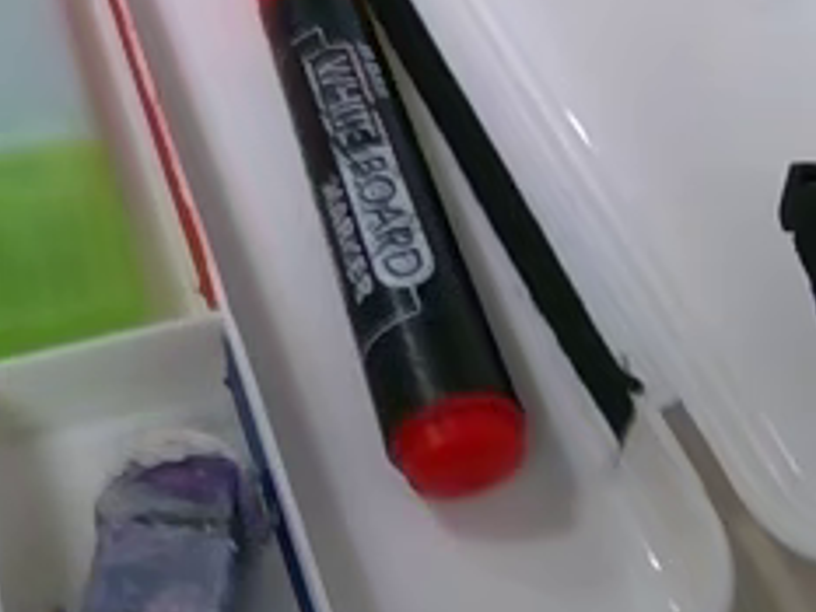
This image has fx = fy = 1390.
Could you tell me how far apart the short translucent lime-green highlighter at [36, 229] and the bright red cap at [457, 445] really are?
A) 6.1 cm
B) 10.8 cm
A

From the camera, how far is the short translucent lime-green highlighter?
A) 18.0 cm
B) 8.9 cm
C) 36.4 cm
A

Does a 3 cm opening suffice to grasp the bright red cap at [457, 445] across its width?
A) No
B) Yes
B

